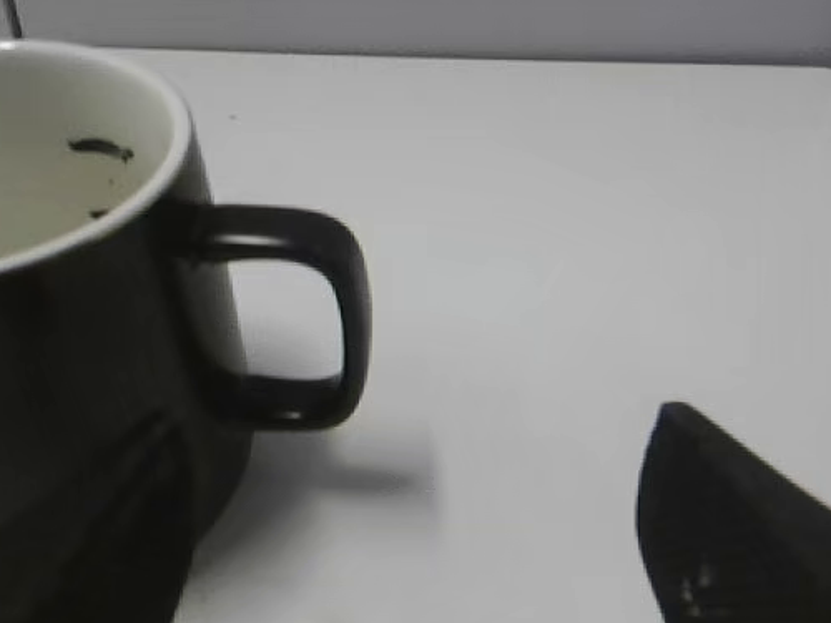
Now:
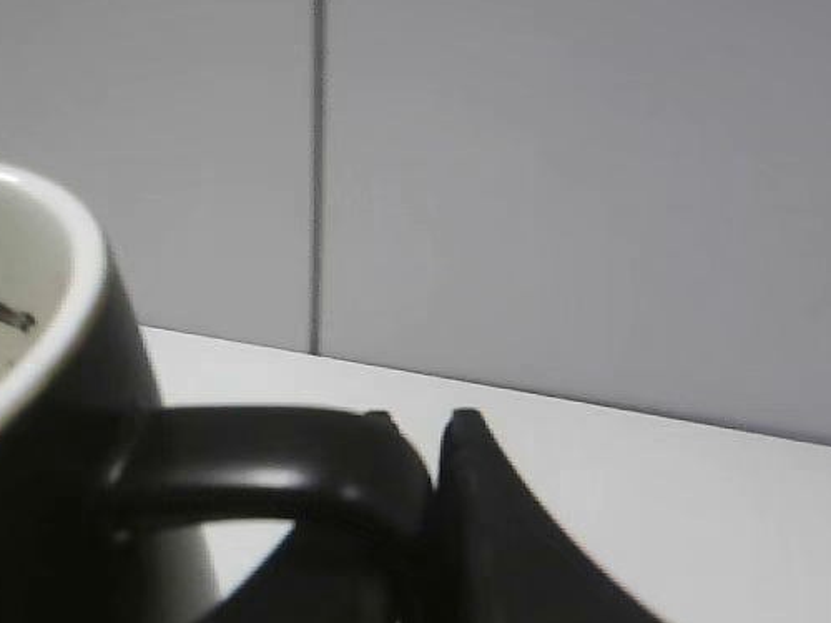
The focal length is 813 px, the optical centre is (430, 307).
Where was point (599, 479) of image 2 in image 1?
[295, 112]
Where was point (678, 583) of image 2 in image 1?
[369, 182]
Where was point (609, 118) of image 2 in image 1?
out of view
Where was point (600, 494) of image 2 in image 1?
[296, 124]
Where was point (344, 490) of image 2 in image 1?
on the gripper
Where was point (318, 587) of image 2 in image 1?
on the gripper
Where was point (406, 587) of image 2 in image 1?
on the gripper
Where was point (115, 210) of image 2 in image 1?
out of view
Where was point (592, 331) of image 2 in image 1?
out of view
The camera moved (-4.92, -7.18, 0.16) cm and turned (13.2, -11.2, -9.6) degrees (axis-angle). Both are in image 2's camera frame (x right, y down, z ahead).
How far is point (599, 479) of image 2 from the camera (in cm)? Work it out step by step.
In image 1: (295, 112)
Lens distortion: small
With the camera's turn undone = (295, 112) rotated by (-13.2, 11.2, 9.6) degrees = (474, 298)
Parallax in y = 298 − 479 = -181 px
Pixels from centre = 298 − 307 = -9 px
Depth = (focal length × move down − pixels from centre × move ahead) / parallax = (813 × (-7.18) − (-9) × 0.16) / (-181) = (-5837.34 − (-1.44)) / (-181) = -5835.9 / (-181) = 32.2 cm
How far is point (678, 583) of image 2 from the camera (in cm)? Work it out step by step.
In image 1: (369, 182)
Lens distortion: small
With the camera's turn undone = (369, 182) rotated by (-13.2, 11.2, 9.6) degrees = (534, 375)
Parallax in y = 375 − 583 = -208 px
Pixels from centre = 375 − 307 = 68 px
Depth = (focal length × move down − pixels from centre × move ahead) / parallax = (813 × (-7.18) − 68 × 0.16) / (-208) = (-5837.34 − 10.88) / (-208) = -5848.22 / (-208) = 28.1 cm
